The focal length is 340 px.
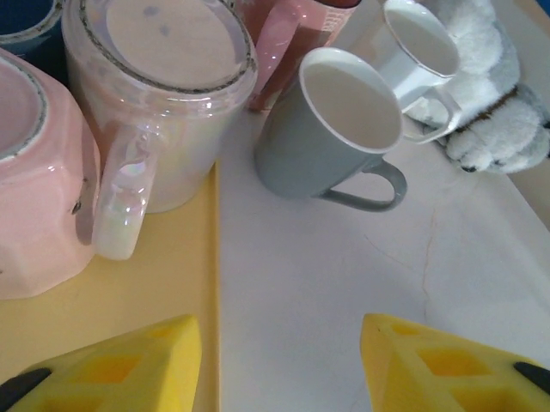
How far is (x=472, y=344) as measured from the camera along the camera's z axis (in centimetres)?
7.1

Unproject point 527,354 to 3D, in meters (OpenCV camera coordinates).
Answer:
(0.259, 0.153, 0.345)

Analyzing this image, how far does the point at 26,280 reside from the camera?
0.520 feet

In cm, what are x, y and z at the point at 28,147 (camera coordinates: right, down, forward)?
(-8.0, -1.9, 10.8)

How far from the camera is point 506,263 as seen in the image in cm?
39.0

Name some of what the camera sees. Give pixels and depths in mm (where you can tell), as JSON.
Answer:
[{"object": "upright grey mug", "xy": [335, 129]}, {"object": "plush toy", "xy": [498, 103], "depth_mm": 365}, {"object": "pearly white mug", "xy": [164, 95], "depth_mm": 134}, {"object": "pink mug", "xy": [34, 172], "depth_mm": 110}]

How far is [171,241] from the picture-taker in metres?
0.23

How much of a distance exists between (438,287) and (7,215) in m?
0.34

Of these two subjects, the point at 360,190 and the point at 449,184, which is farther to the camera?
the point at 449,184

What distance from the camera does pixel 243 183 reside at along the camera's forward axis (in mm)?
274

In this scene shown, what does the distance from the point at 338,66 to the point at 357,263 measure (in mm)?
161

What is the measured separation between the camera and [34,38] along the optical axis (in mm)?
151

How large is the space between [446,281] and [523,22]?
364 mm

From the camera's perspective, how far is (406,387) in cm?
6.3

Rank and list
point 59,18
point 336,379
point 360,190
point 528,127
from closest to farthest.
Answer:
point 59,18 < point 336,379 < point 360,190 < point 528,127

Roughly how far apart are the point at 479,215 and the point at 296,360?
301 mm

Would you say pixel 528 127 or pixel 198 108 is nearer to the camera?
pixel 198 108

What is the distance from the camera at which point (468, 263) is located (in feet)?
1.18
